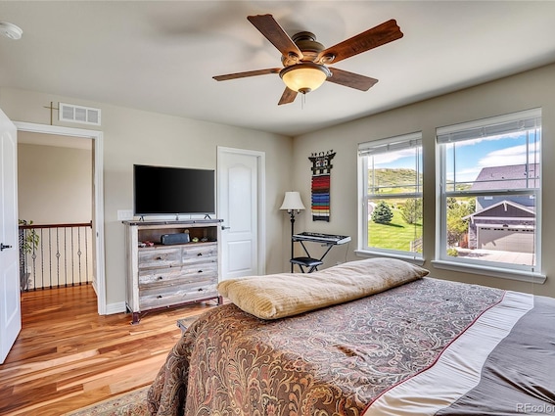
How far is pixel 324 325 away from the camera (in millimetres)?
1238

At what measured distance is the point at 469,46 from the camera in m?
2.25

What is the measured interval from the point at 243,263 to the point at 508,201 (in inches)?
130

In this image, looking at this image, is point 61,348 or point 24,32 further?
point 61,348

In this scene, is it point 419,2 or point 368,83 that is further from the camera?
point 368,83

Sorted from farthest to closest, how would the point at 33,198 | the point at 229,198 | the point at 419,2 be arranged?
the point at 33,198 → the point at 229,198 → the point at 419,2

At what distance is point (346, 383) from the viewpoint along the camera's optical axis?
0.82 metres

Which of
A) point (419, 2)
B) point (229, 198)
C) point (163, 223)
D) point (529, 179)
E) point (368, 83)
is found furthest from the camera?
point (229, 198)

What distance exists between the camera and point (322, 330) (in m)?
1.19

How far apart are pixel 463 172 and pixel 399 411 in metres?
3.05

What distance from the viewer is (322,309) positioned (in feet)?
4.66

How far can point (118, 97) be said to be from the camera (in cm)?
317

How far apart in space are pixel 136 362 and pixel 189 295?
1.17 meters

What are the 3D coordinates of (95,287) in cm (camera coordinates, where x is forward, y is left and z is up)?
(429, 264, -115)

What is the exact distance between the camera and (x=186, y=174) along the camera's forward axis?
367 centimetres

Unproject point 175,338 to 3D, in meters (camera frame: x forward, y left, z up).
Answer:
(2.82, 0.96, -1.23)

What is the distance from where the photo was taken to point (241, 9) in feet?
5.82

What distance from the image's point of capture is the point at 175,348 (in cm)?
144

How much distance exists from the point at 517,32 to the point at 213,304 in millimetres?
3790

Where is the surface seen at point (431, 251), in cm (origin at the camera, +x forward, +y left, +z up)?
(335, -166, -47)

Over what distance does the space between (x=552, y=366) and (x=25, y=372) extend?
306 centimetres

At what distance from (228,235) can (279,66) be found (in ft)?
8.52
